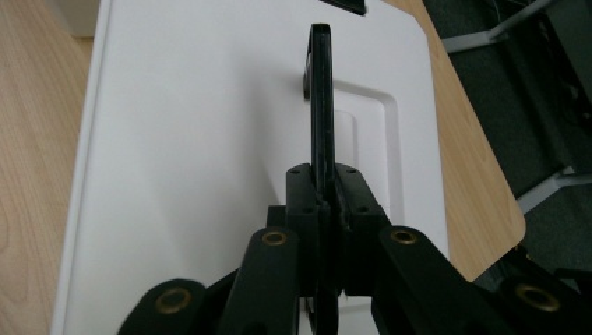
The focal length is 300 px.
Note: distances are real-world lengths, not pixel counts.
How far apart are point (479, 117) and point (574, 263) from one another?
0.82m

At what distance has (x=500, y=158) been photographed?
1340 mm

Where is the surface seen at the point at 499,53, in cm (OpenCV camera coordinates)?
(99.6, -55.5, 147.2)

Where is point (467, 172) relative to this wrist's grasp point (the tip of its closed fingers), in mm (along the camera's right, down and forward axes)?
(201, 0, 257)

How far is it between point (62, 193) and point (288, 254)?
0.23 m

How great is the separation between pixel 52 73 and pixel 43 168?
75 mm

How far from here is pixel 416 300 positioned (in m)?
0.05

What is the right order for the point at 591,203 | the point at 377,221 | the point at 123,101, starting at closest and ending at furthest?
1. the point at 377,221
2. the point at 123,101
3. the point at 591,203

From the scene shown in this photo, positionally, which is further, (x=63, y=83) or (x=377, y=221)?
(x=63, y=83)

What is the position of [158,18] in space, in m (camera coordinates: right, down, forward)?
(-0.069, -0.074, 0.151)

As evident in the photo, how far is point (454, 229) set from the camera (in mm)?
345

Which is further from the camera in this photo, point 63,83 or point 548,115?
point 548,115

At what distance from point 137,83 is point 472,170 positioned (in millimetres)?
378

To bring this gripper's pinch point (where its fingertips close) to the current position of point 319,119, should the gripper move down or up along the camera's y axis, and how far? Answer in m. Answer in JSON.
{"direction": "up", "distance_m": 0.022}

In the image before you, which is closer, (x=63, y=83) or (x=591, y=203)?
(x=63, y=83)

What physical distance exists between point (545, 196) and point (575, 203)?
23.3 centimetres

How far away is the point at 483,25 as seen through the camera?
57.74 inches

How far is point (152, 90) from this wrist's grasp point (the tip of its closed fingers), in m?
0.09

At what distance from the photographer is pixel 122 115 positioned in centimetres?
12.2

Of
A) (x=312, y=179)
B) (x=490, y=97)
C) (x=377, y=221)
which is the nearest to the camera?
(x=377, y=221)

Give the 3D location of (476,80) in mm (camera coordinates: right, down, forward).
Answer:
(826, -396, 1374)

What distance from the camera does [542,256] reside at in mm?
1332

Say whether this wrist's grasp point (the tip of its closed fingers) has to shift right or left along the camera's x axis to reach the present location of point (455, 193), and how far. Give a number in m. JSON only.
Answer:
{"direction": "right", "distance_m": 0.180}

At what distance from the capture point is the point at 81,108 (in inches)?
9.33

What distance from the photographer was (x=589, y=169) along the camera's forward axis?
1564 millimetres

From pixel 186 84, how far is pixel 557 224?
181.8 cm

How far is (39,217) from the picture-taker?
8.46 inches
